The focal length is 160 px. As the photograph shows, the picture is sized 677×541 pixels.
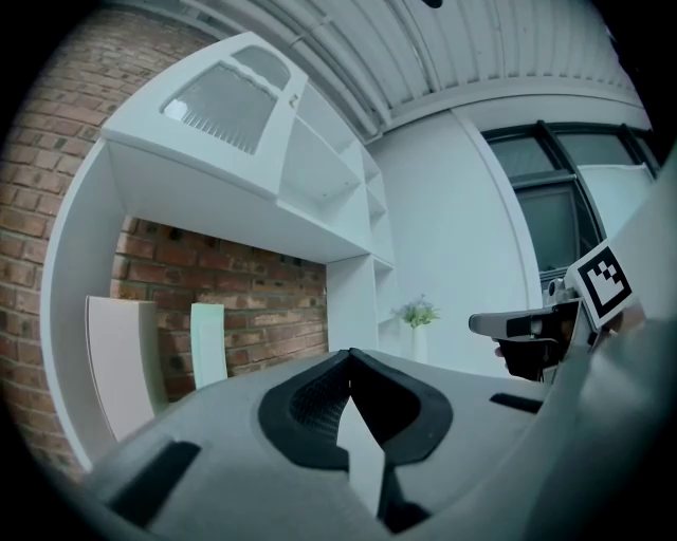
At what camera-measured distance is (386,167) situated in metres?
1.22

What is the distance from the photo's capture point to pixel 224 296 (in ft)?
1.38

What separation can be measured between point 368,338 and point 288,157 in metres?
0.71

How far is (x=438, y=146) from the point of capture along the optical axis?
991mm

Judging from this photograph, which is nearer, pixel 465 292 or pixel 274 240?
pixel 274 240

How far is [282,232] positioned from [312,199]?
1.375 ft

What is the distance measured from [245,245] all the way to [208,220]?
220mm

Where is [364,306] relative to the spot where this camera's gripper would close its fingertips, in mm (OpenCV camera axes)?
(65, 77, 471)

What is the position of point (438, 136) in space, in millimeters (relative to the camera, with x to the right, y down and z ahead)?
(789, -1139, 994)

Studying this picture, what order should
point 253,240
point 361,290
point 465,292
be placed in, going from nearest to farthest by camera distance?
point 253,240 < point 361,290 < point 465,292

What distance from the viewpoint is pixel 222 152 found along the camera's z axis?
171 millimetres

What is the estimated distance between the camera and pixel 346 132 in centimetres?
65.5

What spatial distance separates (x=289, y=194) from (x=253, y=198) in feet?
1.37

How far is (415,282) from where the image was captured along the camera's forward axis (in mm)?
991

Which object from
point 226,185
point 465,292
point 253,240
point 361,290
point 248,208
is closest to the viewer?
point 226,185

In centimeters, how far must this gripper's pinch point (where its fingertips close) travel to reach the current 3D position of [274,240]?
40.8

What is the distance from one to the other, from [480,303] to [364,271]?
2.521 ft

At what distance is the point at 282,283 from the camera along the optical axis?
23.92 inches

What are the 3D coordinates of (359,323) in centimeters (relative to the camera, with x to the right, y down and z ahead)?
(5.5, 19.6, 58.2)

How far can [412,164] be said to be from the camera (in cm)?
109.7

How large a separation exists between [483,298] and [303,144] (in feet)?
3.81

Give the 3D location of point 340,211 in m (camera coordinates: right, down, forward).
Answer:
(-0.020, -0.269, 0.691)

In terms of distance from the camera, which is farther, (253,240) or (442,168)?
(442,168)

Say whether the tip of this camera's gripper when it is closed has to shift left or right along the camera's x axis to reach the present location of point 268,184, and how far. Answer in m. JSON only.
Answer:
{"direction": "left", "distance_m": 0.137}

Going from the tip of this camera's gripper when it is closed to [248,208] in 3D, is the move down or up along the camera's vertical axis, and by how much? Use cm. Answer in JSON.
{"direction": "up", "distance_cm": 17.5}

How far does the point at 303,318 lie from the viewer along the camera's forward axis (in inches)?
26.00

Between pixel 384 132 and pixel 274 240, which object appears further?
pixel 384 132
